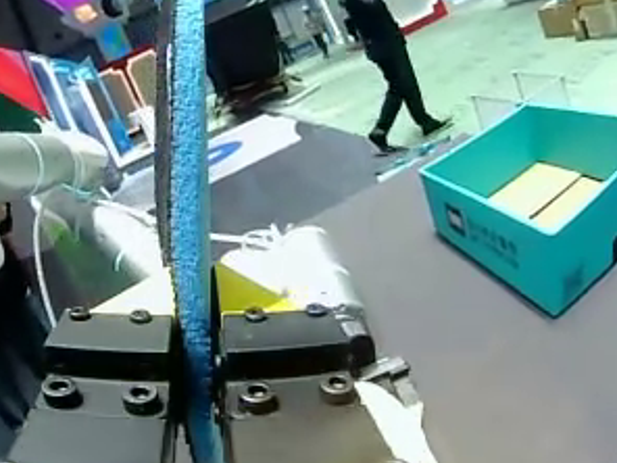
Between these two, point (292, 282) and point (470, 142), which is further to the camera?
point (470, 142)

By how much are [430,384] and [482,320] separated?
0.418ft

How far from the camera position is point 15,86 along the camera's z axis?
4.834 meters

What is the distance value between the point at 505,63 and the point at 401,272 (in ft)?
13.649

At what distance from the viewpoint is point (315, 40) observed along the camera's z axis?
7.790 meters

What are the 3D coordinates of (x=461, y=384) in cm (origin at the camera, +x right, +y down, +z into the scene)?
(20.6, 20.8, 53.4)

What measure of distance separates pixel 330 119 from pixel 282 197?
175.0 cm

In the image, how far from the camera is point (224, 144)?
20.499 feet

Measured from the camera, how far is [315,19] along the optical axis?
7.592 m

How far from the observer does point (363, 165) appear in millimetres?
3722

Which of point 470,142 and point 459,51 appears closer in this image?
point 470,142

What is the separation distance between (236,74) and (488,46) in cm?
433.9

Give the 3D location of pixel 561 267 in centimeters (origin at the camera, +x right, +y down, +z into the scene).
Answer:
(32.8, 7.0, 50.5)

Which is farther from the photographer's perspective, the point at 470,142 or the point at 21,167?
the point at 470,142

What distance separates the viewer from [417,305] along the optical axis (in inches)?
28.09

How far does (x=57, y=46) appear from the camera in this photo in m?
6.595

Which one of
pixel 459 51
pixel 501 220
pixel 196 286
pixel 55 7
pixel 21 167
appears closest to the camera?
pixel 196 286

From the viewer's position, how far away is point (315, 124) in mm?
5290

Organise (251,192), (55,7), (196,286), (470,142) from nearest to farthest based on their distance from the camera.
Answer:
(196,286) → (470,142) → (251,192) → (55,7)

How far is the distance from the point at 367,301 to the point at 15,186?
59.1 cm

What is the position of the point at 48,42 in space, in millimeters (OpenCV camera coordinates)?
(-4685, -3301, 6474)

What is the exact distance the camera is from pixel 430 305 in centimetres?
69.9

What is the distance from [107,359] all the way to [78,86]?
780.7 centimetres
